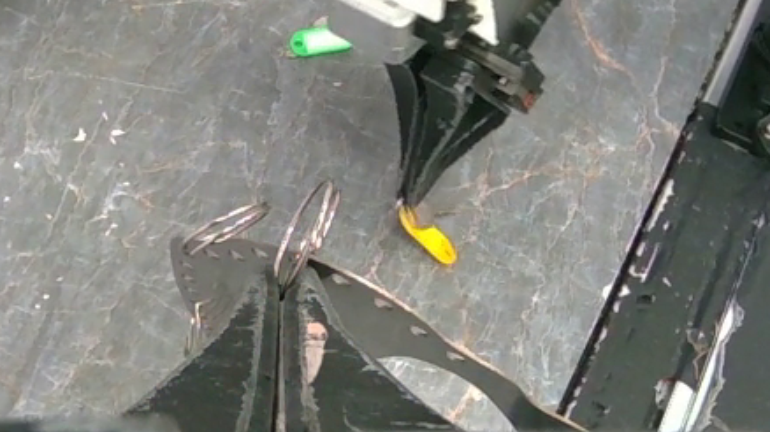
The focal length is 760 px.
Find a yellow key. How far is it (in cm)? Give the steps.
Location: (426, 236)
Edges: (400, 210), (455, 261)
Size in pixels = sqrt((455 - 400)^2 + (261 - 210)^2) = 75 px
Actual size: about 4.8 cm
Distance from the camera = focal length * actual size / size in pixels = 760 * 4.8 / 75 = 48.6 cm
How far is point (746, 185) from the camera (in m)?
0.51
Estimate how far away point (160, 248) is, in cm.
47.8
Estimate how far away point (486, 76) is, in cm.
36.6
